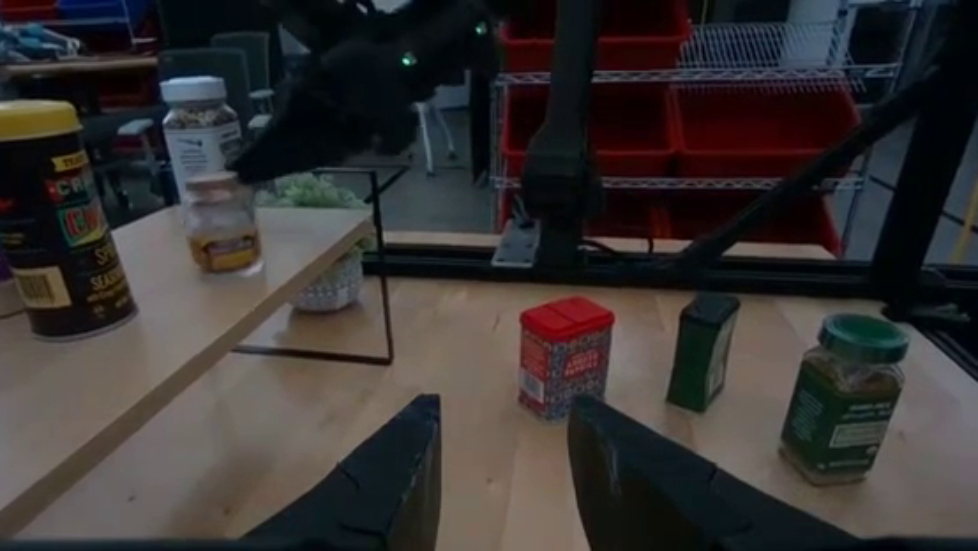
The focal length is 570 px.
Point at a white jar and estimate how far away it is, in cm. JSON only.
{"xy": [202, 122], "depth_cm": 41.1}
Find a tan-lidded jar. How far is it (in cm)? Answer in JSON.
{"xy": [223, 230], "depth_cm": 33.8}
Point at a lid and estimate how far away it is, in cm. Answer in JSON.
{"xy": [15, 120], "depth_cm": 24.2}
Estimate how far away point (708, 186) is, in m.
1.82
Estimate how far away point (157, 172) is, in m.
2.97
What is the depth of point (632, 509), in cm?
7.7
